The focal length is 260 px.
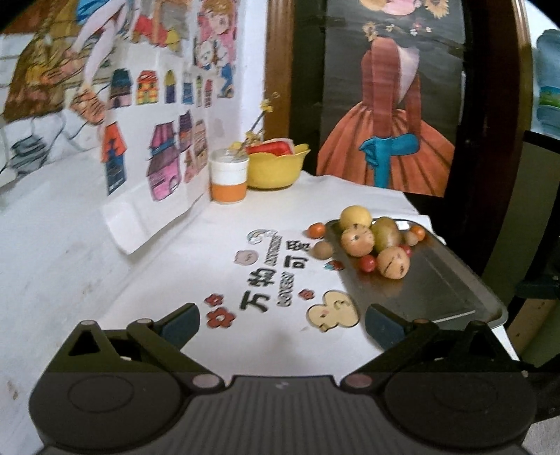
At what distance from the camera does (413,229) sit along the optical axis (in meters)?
0.42

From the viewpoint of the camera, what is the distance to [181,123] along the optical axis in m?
0.34

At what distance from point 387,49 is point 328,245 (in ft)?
2.82

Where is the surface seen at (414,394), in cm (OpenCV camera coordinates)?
(3.0, 3.4, 4.6)

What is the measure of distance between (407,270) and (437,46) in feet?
3.23

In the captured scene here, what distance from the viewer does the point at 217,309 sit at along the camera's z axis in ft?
0.88

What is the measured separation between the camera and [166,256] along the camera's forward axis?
13.57 inches

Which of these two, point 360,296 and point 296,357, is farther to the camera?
point 360,296

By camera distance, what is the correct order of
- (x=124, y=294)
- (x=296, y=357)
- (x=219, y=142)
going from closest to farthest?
(x=296, y=357) → (x=124, y=294) → (x=219, y=142)

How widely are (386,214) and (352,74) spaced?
0.61m

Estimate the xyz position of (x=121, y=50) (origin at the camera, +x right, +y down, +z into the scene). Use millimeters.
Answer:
(-178, -214, 185)

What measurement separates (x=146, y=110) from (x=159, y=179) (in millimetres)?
99

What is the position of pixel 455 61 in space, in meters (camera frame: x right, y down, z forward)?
(0.695, -0.738, 0.673)

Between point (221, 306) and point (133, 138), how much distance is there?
224mm

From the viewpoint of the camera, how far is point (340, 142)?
35.66 inches

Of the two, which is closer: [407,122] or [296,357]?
[296,357]

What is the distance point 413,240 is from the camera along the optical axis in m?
0.40

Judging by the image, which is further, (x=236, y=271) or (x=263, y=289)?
(x=236, y=271)

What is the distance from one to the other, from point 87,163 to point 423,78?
3.506ft

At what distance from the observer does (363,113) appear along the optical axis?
841 mm

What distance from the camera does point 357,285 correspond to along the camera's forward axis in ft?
0.98

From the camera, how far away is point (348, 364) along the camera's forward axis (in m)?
0.21

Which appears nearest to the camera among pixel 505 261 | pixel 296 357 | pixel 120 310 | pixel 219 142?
pixel 296 357
